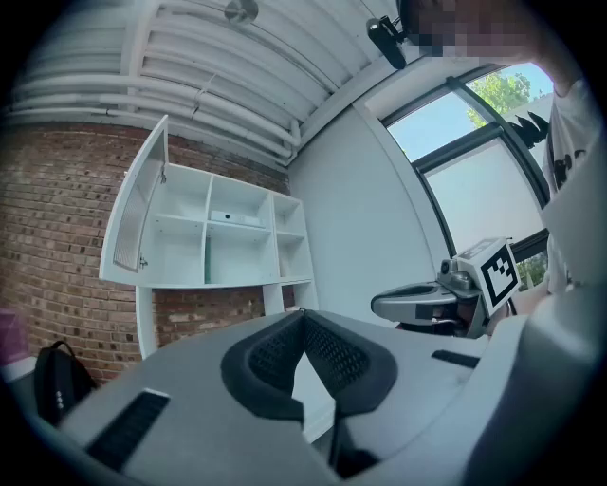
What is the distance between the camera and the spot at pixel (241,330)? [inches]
2.8in

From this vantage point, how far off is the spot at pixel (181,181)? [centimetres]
70.5cm

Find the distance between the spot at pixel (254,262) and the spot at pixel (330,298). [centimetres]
67.0cm

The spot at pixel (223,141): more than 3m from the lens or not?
No

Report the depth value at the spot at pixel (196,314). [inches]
28.9in

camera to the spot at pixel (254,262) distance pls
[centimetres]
103.5cm

